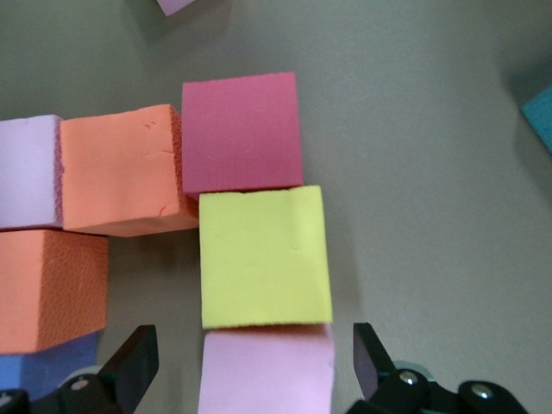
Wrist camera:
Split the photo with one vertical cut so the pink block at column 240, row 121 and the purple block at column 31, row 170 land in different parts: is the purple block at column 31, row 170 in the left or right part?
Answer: Left
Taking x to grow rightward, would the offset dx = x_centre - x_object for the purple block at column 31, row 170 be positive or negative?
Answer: Positive
